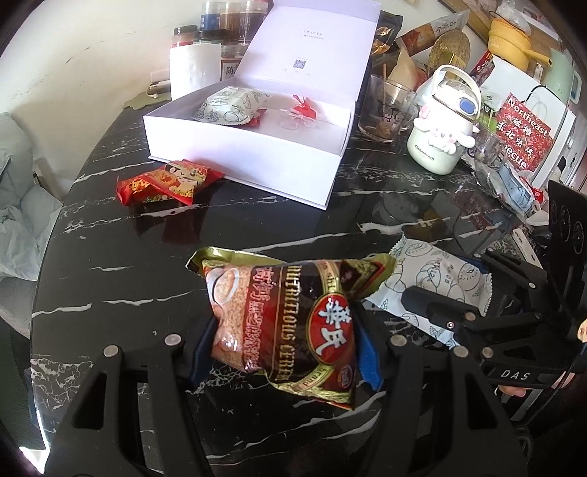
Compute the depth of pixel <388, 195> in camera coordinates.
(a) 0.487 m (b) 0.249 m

b

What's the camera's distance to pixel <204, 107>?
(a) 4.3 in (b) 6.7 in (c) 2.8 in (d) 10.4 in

d

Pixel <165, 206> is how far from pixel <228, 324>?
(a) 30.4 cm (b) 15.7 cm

b

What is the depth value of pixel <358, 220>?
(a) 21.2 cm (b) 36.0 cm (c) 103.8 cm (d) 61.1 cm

a

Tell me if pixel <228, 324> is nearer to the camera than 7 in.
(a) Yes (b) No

a

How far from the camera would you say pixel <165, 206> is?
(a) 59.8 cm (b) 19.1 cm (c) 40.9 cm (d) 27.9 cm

b

